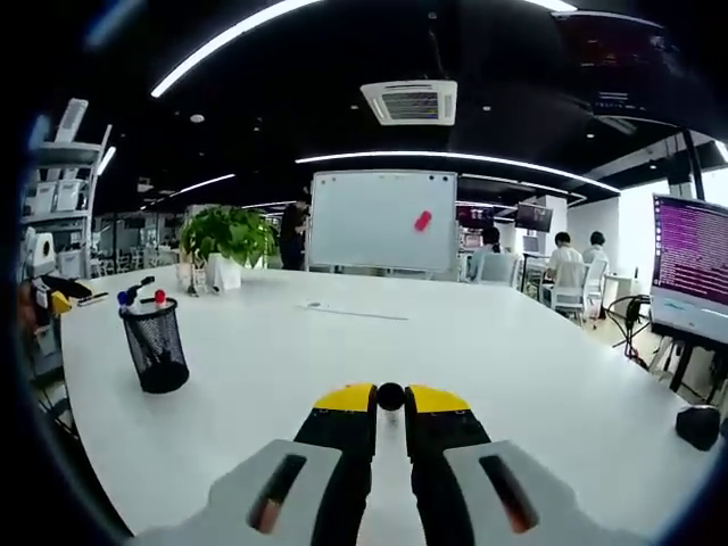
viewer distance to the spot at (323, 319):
51.3 cm.
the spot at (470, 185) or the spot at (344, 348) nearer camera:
The spot at (344, 348).
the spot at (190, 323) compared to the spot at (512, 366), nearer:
The spot at (512, 366).
